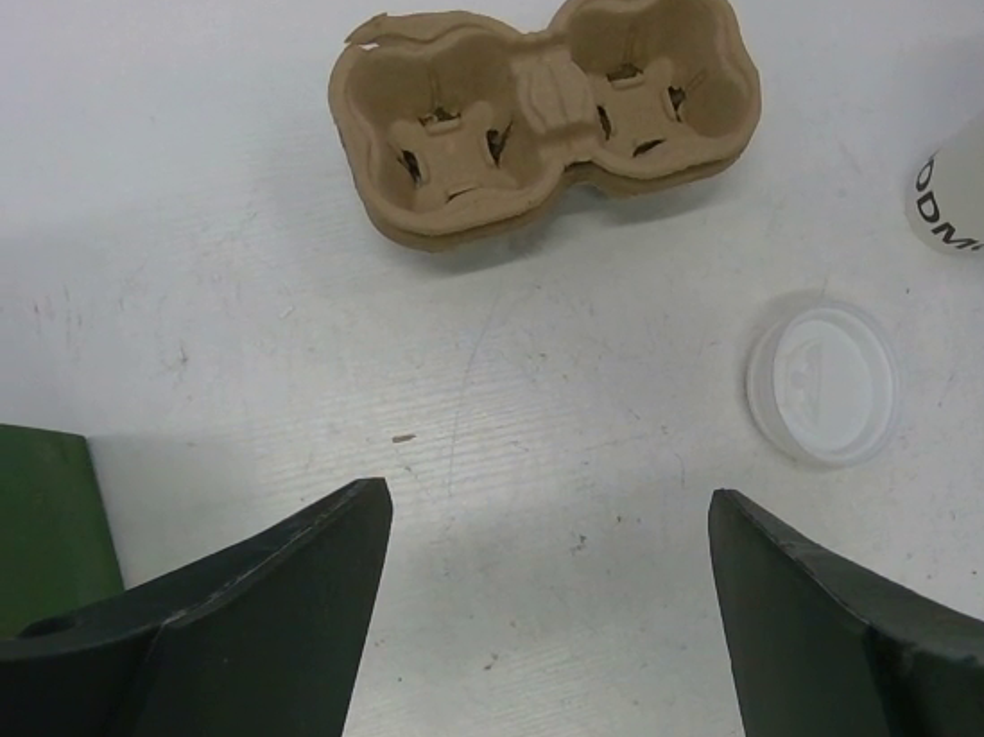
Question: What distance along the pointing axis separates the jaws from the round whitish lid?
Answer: 193 millimetres

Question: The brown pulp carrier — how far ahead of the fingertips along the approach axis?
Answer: 257 millimetres

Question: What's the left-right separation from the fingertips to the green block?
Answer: 224 millimetres to the left

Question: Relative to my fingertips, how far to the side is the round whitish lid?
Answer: 148 millimetres to the right

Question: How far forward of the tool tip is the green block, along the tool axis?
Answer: 73 millimetres

